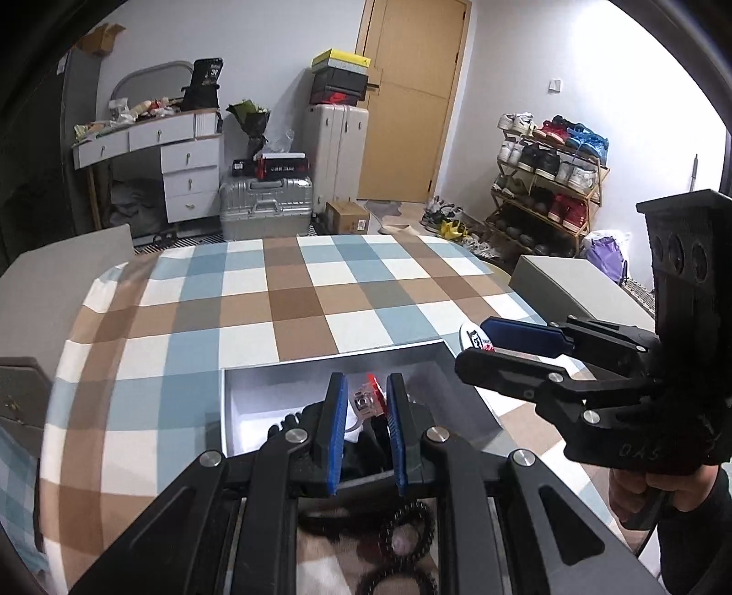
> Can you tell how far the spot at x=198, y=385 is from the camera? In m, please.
roughly 0.228 metres
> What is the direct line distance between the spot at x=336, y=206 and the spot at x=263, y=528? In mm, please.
roughly 1555 millimetres
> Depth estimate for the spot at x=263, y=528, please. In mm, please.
roughly 44 millimetres
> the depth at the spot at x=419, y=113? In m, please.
roughly 1.801 metres
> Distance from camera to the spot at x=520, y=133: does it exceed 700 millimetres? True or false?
true
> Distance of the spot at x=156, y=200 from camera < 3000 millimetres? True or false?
true
